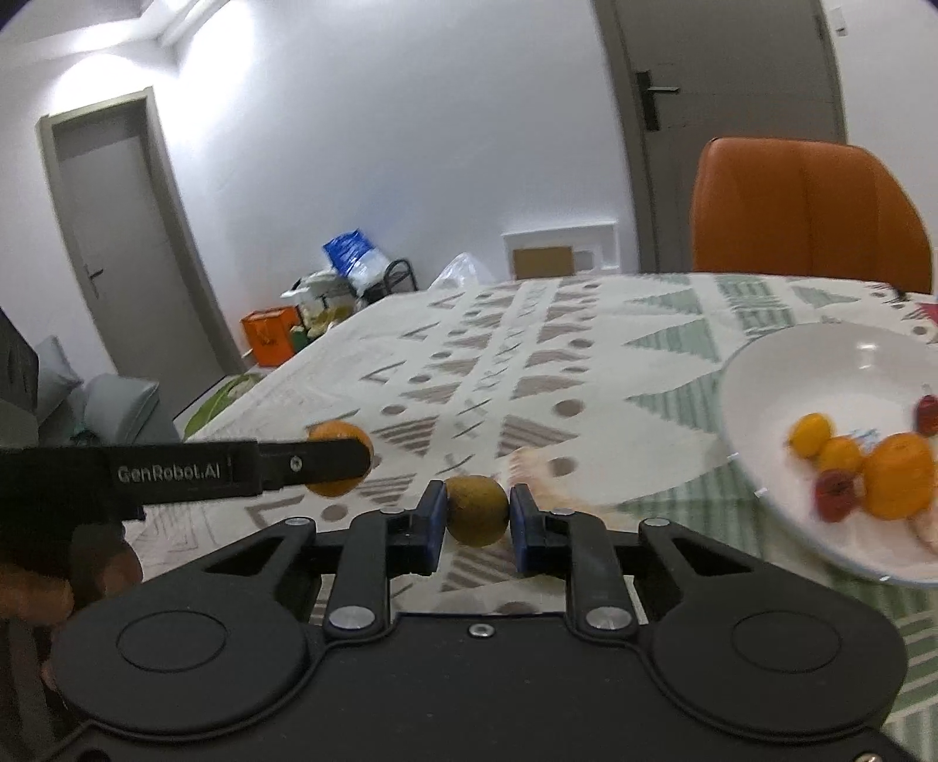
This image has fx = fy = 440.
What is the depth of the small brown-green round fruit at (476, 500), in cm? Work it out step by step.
Physical span ≈ 2.1 cm
Endpoints: (475, 475), (478, 547)
Apparent span = √((478 - 475)² + (547 - 475)²) = 72 px
Depth = focal length · physical span / apparent span = 440 · 2.1 / 72 = 12.8 cm
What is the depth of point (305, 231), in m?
2.01
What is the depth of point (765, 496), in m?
0.14
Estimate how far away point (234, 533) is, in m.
0.24
